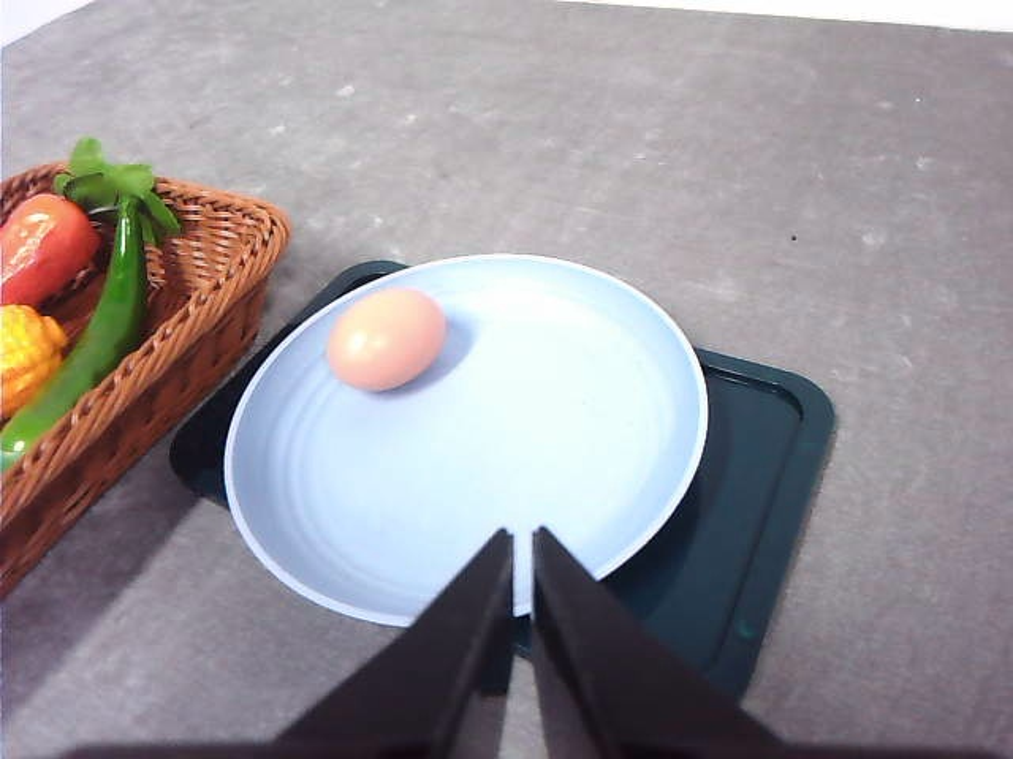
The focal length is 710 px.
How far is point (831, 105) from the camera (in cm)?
47.9
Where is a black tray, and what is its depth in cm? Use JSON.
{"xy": [701, 584], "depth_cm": 26.2}
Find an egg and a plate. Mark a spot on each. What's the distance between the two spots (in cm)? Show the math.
Egg: at (385, 340), depth ≈ 31.0 cm
Plate: at (557, 411), depth ≈ 31.8 cm
Gap in the image plane ≈ 8.2 cm
Depth gap = 31.8 − 31.0 = 0.8 cm
Straight-line distance = √(gap in the image plane² + depth gap²) = √(8.2² + 0.8²) = 8.2 cm
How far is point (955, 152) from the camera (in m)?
0.43
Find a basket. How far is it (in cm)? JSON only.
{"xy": [216, 317], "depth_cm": 31.2}
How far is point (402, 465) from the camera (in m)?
0.31
